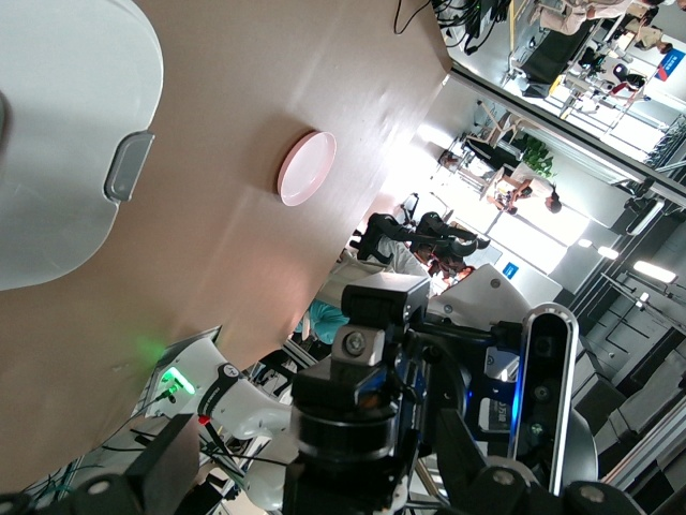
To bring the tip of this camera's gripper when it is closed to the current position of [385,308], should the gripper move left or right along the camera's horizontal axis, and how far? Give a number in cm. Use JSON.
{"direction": "right", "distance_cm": 3.1}

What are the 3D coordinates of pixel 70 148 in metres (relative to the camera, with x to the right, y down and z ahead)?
(-0.198, -0.081, 0.295)

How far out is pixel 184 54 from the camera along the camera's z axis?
50.6cm

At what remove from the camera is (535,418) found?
0.729ft

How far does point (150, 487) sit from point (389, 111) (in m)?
1.151

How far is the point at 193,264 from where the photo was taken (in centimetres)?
79.3

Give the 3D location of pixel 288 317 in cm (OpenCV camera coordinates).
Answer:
(-20.8, 19.8, 149.9)

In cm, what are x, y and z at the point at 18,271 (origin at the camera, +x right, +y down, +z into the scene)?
(-25.6, 0.8, 32.2)

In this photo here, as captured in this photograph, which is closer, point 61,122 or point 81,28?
point 81,28

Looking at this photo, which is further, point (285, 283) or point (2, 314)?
point (285, 283)

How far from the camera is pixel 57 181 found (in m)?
0.301

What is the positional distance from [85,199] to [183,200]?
346mm

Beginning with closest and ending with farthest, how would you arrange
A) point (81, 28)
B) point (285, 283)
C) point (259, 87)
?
1. point (81, 28)
2. point (259, 87)
3. point (285, 283)

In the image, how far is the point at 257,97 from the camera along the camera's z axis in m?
0.665

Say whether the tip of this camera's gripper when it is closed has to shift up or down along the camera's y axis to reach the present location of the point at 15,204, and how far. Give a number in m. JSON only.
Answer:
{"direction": "up", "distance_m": 0.102}

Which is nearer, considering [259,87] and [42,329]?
[42,329]

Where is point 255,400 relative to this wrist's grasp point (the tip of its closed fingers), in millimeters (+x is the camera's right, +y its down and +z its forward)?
(-192, 246, 756)

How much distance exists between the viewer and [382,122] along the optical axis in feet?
3.791

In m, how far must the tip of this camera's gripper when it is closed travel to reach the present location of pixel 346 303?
0.081

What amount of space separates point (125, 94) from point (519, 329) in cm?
31.7

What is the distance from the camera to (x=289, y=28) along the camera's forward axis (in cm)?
63.2

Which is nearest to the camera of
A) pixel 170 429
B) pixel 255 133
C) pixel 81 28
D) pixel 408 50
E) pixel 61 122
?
pixel 170 429

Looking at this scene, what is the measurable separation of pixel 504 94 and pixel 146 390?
135.4 cm

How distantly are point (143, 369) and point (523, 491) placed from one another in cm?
91.8

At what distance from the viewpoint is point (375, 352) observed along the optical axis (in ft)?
0.688

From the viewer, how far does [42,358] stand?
2.005 feet

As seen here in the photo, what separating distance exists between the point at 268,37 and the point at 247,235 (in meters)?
0.416
